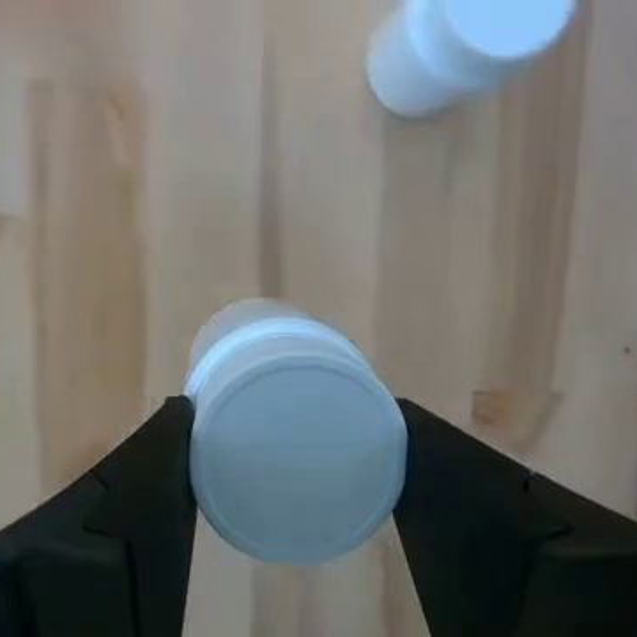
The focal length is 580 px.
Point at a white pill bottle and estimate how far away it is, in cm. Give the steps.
Pixel: (299, 450)
Edge pixels: (191, 431), (406, 431)
Apparent size = 406 − 191 = 215 px
Actual size ≈ 3.4 cm
Distance from the camera = focal length × actual size / apparent size = 580 × 3.4 / 215 = 9.2 cm
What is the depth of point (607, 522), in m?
0.062
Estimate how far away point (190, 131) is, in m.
0.215
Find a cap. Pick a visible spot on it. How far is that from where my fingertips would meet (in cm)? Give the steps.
Where the fingertips would meet: pixel (293, 424), depth ≈ 11.0 cm
Cap: pixel (199, 464), depth ≈ 9.1 cm
Forward = object depth − fingertip depth = 9.1 − 11.0 = -1.9 cm
Right of the fingertips ≈ -1.7 cm
Down from the fingertips ≈ 0.3 cm
Distance = √(forward² + right² + down²) = √((-1.9)² + (-1.7)² + 0.3²) = 2.6 cm
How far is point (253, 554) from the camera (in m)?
0.093
